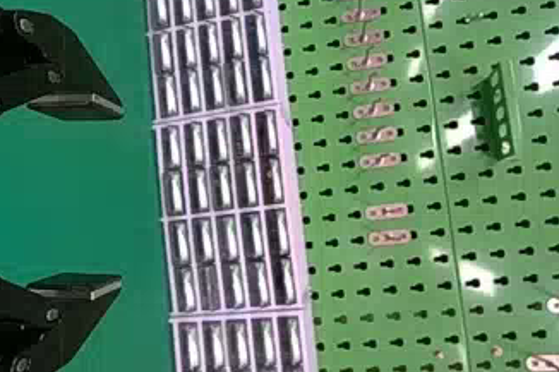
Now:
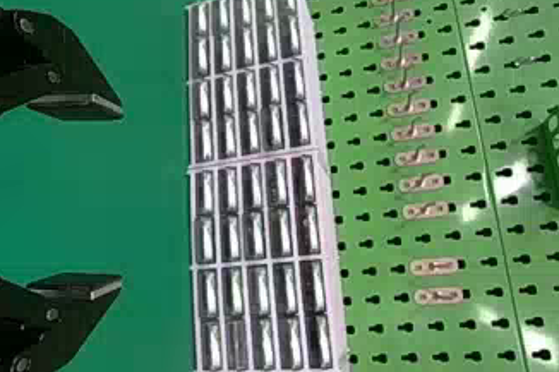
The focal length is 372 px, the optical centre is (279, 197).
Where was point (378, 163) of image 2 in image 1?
[337, 116]
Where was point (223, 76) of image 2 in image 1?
[184, 28]
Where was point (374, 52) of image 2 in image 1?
[334, 4]
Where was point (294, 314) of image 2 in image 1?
[260, 258]
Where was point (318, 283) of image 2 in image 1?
[282, 230]
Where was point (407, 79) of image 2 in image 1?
[365, 33]
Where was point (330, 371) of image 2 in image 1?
[294, 306]
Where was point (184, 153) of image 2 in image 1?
[148, 109]
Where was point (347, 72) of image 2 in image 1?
[308, 25]
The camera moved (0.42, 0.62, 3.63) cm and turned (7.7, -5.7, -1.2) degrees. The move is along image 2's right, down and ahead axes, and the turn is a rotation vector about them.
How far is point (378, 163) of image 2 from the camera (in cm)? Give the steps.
In image 1: (337, 116)
Lens distortion: small
Corrected for the turn = (337, 116) rotated by (-7.7, 5.7, 1.2) degrees = (375, 168)
Parallax in y = 168 − 163 = 5 px, too small to triangulate
Depth by eye ≈ 70.3 cm
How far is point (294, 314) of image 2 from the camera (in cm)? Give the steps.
In image 1: (260, 258)
Lens distortion: small
Corrected for the turn = (260, 258) rotated by (-7.7, 5.7, 1.2) degrees = (295, 311)
Parallax in y = 311 − 314 = -3 px, too small to triangulate
Depth by eye ≈ 54.0 cm
